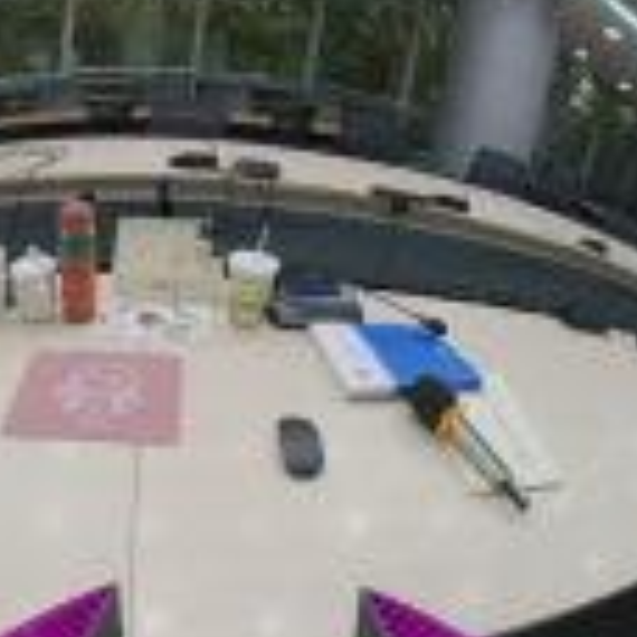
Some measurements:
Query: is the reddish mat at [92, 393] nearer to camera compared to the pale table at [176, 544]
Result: no
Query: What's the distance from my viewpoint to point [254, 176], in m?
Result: 1.893
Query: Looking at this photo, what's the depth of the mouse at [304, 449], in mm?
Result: 636
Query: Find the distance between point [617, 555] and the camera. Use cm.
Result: 60.6
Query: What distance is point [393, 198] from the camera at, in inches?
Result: 82.6
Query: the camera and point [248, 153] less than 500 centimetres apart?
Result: yes
